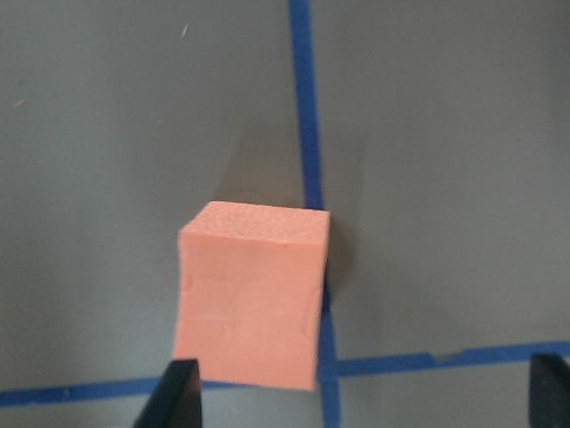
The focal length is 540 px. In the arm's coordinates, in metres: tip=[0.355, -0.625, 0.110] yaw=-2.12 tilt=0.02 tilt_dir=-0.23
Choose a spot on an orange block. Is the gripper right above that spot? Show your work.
Orange block: pixel (253, 259)
Where the gripper would land: (347, 268)
Gap right in the picture ≈ -0.039 m
Gap up in the picture ≈ 0.020 m
Picture right, in the arm's axes = (cos(yaw), sin(yaw)) = (cos(-2.12), sin(-2.12)) = (-0.522, -0.853)
Picture up, in the arm's axes = (-sin(yaw), cos(yaw)) = (0.853, -0.522)
Move = gap right × picture right + gap up × picture up = -0.039 × (-0.522, -0.853) + 0.020 × (0.853, -0.522) = (0.037, 0.023) m
Goal = tip + move = (0.355, -0.625) + (0.037, 0.023) = (0.392, -0.602) m
Length of the move = √(0.037² + 0.023²) = 0.044 m
Lined up (within 0.02 m)? 0.044 ≥ 0.02, so no
